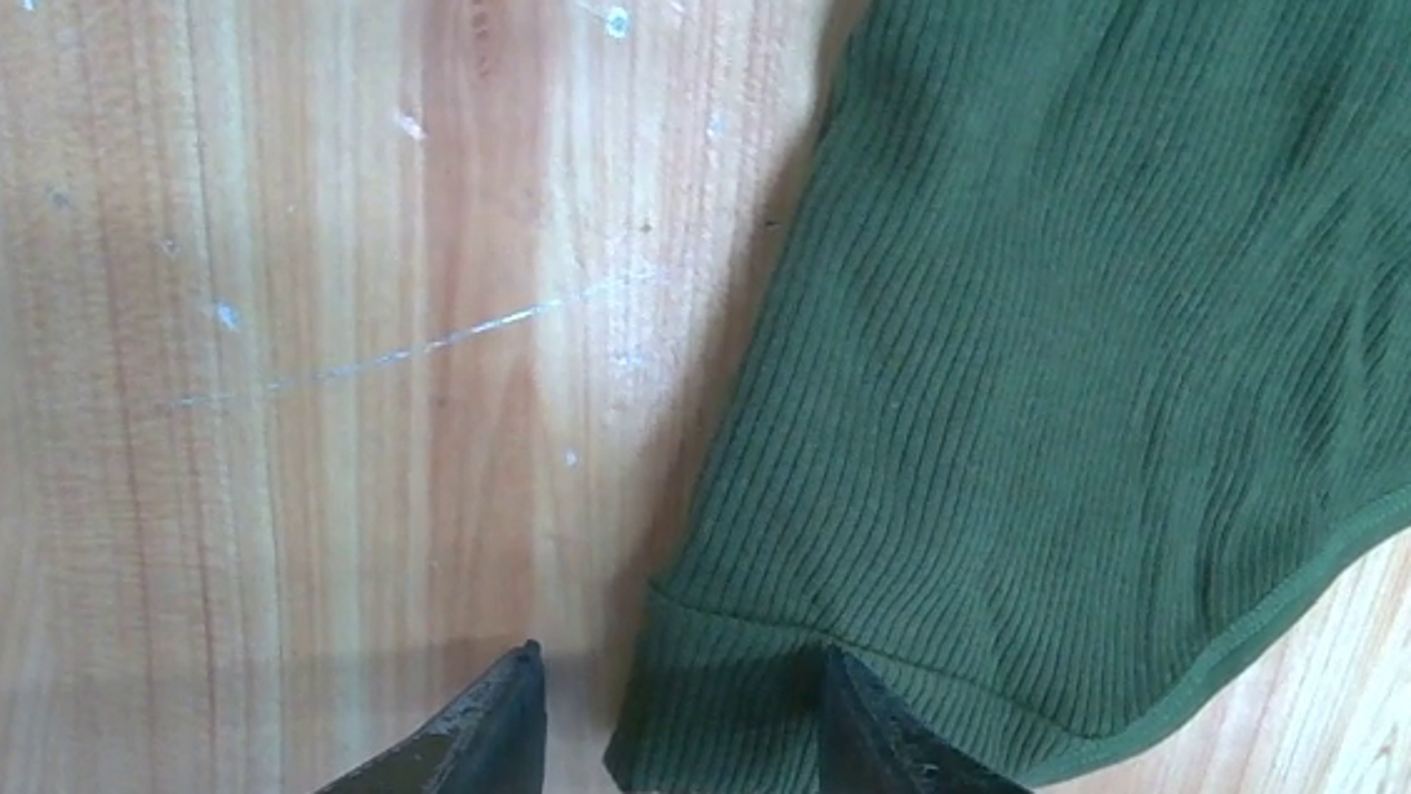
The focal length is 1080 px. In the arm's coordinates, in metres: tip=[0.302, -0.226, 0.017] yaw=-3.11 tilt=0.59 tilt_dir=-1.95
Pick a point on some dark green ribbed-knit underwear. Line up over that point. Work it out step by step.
Dark green ribbed-knit underwear: at (1257, 248)
Spot straight below the gripper: (678, 666)
Gap right in the image ≈ 0.084 m
Gap up in the image ≈ 0.056 m
Image right, in the arm's axes = (cos(yaw), sin(yaw)) = (cos(-3.11), sin(-3.11)) = (-1.000, -0.032)
Image up, in the arm's axes = (-sin(yaw), cos(yaw)) = (0.032, -1.000)
Move = gap right × image right + gap up × image up = 0.084 × (-1.000, -0.032) + 0.056 × (0.032, -1.000) = (-0.082, -0.059) m
Goal = tip + move = (0.302, -0.226) + (-0.082, -0.059) = (0.220, -0.285) m
Distance to move = √((-0.082)² + (-0.059)²) = 0.101 m
Lined up already (within 0.02 m)? 0.101 ≥ 0.02, so no
